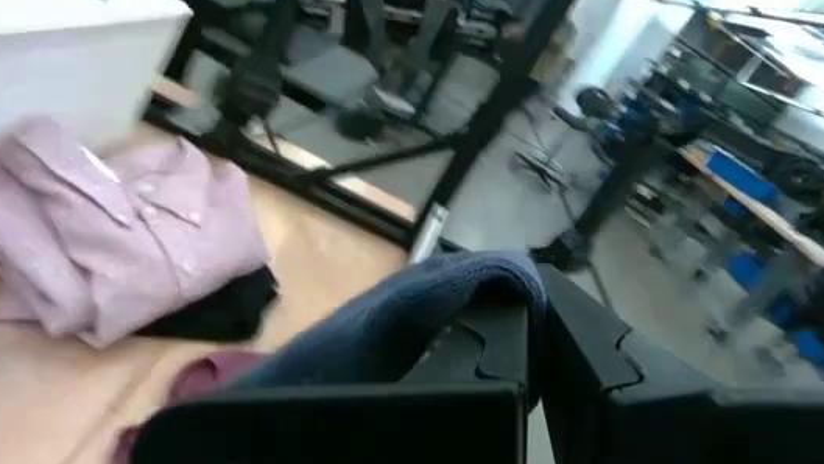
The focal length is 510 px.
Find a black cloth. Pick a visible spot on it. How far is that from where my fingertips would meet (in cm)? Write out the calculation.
Where the fingertips would meet: at (526, 281), depth ≈ 11.0 cm
Black cloth: at (220, 319), depth ≈ 53.8 cm
Ahead = object depth − fingertip depth = 53.8 − 11.0 = 42.8 cm
Right of the fingertips ≈ -28.8 cm
Down from the fingertips ≈ 11.7 cm
Distance = √(ahead² + right² + down²) = √(42.8² + (-28.8)² + 11.7²) = 52.9 cm
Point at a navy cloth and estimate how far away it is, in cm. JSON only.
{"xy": [362, 346], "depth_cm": 9.2}
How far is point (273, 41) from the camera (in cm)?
77.9
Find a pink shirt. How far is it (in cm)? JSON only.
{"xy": [120, 235], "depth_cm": 47.9}
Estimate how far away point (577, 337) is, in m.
0.072
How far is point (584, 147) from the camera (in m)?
5.847
